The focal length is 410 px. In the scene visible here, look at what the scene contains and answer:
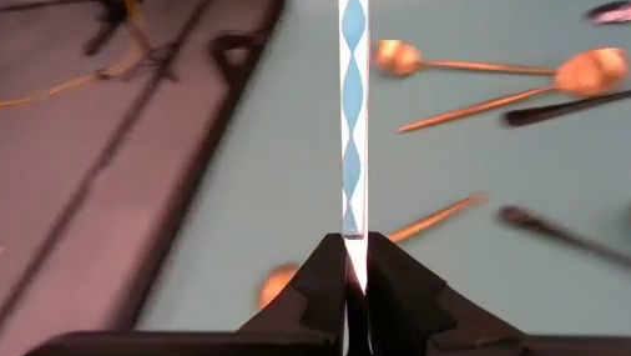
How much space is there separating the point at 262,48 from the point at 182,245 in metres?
0.280

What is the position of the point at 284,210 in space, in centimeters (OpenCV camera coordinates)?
(-2.8, 3.0, 37.2)

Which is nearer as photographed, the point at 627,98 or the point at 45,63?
the point at 627,98

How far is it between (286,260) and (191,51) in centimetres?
216.5

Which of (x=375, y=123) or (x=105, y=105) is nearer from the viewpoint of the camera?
(x=375, y=123)

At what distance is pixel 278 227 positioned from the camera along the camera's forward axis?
1.188 feet

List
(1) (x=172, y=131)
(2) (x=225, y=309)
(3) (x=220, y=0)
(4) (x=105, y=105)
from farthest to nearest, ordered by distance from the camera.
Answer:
(3) (x=220, y=0) > (4) (x=105, y=105) > (1) (x=172, y=131) > (2) (x=225, y=309)

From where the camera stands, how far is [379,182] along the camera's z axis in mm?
366

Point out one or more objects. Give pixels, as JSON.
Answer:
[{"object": "spoon handle", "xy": [352, 99]}]

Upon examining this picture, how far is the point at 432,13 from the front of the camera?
49.9 cm

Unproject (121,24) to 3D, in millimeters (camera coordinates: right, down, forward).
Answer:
(-1292, -1020, 2662)

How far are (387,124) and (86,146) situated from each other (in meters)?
1.948

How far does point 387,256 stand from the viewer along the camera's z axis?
0.292 ft

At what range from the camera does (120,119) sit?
201.8 centimetres

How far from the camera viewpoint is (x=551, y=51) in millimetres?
413

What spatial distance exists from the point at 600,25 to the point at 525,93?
0.128 metres

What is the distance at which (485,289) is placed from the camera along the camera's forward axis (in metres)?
0.289

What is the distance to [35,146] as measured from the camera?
80.63 inches
